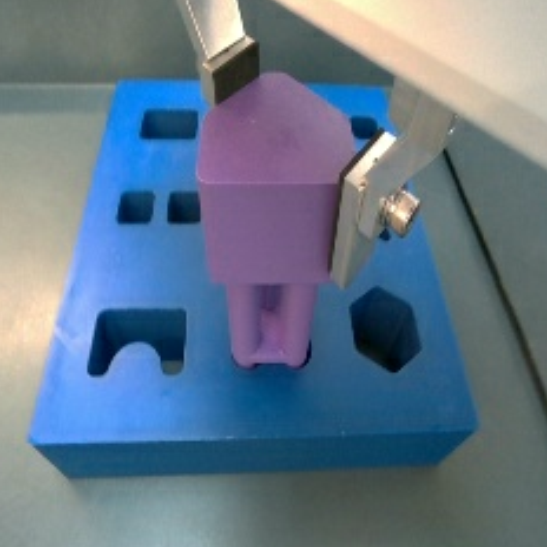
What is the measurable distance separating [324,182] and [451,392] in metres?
0.135

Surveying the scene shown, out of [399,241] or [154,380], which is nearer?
[154,380]

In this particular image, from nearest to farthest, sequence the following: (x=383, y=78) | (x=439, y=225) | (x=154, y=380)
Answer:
1. (x=154, y=380)
2. (x=439, y=225)
3. (x=383, y=78)

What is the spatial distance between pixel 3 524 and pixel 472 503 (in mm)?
270

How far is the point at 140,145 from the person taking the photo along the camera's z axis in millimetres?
270

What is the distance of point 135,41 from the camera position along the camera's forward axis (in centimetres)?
36.3

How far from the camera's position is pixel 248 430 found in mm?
181

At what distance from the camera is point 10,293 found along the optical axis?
0.264 meters

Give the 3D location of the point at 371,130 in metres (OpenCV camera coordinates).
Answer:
(0.082, -0.089, 0.309)

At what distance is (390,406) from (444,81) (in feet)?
0.492

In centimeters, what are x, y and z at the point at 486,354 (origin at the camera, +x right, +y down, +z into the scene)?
(15.5, 4.4, 26.6)

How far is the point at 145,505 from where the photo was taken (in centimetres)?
20.7

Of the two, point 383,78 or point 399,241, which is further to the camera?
point 383,78

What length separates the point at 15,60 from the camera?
361mm

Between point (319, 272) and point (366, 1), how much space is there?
7.6 centimetres

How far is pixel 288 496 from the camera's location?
0.214 m

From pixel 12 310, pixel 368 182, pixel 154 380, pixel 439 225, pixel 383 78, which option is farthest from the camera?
pixel 383 78

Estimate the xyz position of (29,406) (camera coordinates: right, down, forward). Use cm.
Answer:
(-15.5, 6.3, 22.8)

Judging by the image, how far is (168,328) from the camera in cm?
22.2

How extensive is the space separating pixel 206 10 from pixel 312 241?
2.77 inches

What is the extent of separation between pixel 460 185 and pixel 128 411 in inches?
12.30

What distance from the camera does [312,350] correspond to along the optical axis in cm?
20.4
